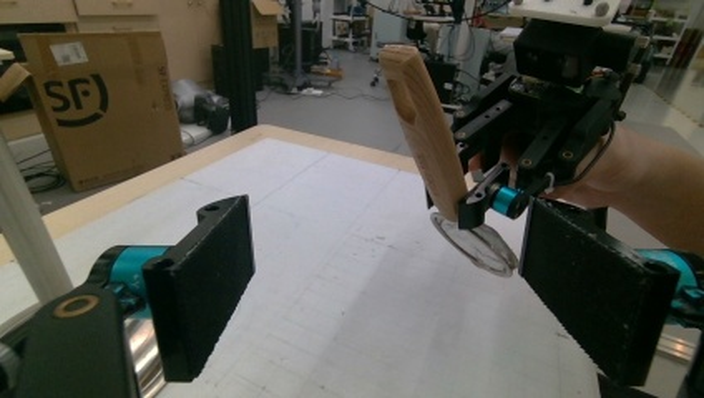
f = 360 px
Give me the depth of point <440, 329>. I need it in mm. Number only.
307
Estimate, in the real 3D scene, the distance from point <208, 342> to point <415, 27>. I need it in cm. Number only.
525.2
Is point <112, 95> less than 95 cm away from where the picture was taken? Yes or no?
No.
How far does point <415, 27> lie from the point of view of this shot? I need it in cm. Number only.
472.1
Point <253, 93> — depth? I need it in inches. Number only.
55.3
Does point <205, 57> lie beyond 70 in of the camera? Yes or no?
Yes.
